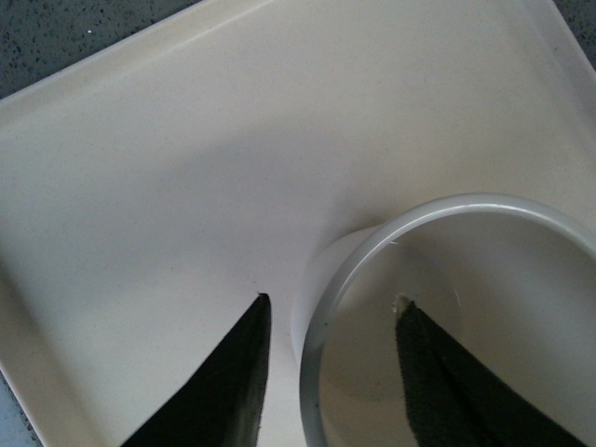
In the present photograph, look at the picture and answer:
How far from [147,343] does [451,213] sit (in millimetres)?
142

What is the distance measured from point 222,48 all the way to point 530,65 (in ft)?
0.518

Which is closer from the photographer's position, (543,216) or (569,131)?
(543,216)

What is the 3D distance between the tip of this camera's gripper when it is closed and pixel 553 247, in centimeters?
6.4

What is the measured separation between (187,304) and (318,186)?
0.082m

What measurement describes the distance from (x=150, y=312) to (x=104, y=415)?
4.9cm

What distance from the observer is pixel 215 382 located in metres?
0.067

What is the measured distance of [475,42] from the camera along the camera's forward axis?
0.190 m

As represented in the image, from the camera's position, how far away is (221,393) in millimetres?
65

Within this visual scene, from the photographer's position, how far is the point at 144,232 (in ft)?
0.564

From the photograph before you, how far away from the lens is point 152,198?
0.173 metres

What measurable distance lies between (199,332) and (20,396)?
0.075 metres

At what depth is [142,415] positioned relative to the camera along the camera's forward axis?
0.542ft

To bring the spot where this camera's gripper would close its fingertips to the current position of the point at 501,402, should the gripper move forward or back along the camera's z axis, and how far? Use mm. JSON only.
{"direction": "back", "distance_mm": 37}

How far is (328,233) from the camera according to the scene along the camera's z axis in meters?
0.177

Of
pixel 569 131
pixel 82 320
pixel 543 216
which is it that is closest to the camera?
pixel 543 216

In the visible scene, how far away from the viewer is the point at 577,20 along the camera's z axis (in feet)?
0.639

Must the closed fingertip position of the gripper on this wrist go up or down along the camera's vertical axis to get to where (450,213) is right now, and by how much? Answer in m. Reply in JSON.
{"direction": "up", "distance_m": 0.025}

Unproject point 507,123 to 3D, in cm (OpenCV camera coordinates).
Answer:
(10.7, -5.4, 18.8)

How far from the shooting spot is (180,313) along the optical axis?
0.558 ft

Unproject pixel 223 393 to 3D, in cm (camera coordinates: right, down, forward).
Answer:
(-1.3, 2.9, 6.5)

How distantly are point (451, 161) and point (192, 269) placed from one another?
13.6cm

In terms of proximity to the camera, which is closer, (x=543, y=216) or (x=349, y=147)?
(x=543, y=216)

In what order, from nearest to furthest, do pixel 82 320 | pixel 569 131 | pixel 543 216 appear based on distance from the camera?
pixel 543 216 < pixel 82 320 < pixel 569 131

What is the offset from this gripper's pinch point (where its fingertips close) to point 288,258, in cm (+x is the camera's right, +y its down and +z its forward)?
(-1.3, -0.8, 7.4)

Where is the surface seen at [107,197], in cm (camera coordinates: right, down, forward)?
(-8.8, -1.5, 17.2)
